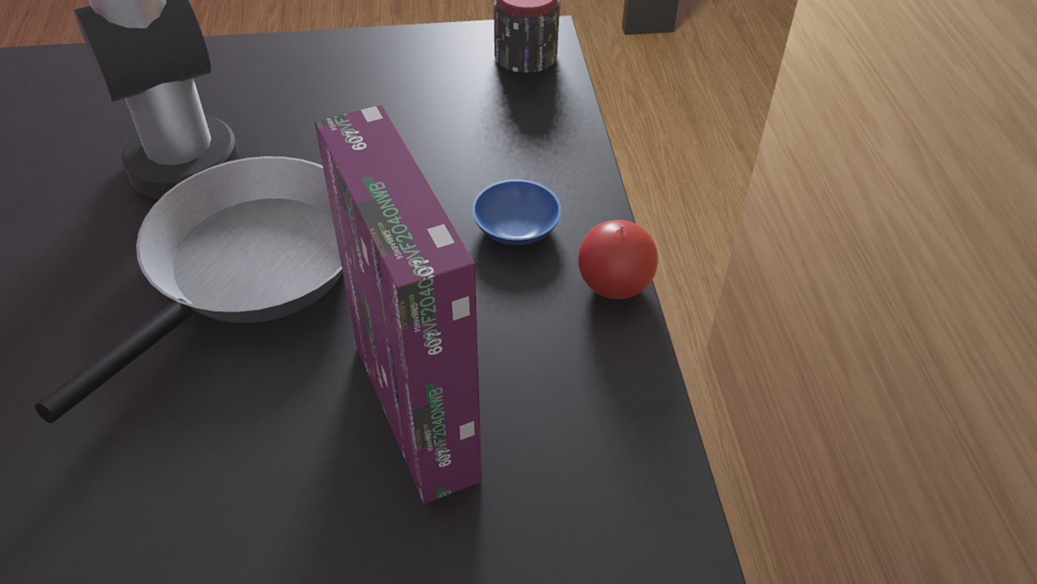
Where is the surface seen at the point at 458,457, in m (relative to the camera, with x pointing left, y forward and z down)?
(0.051, 0.779, 0.142)

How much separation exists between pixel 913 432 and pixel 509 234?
1.919ft

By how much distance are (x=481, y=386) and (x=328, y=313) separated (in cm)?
18.9

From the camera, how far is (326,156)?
2.348ft

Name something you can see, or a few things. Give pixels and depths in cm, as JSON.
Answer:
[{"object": "bowl", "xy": [516, 211], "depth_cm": 106.2}, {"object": "box", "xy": [407, 298], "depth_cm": 61.1}]

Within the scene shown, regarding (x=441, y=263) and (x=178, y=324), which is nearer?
(x=441, y=263)

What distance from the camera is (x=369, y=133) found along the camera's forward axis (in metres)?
0.71

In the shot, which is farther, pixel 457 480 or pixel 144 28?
pixel 144 28

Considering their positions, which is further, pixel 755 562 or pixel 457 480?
pixel 755 562

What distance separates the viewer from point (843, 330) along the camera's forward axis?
1.34 meters

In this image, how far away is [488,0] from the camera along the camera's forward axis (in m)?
3.02

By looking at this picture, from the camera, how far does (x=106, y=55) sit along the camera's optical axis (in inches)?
36.51

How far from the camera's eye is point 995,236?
0.96 metres

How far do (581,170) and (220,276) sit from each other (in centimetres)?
44.2

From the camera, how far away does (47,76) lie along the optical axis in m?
1.24

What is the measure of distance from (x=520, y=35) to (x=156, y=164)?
48.7 cm

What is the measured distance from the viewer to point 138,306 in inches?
37.84

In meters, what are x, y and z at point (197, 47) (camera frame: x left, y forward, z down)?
(0.341, 0.968, -0.260)
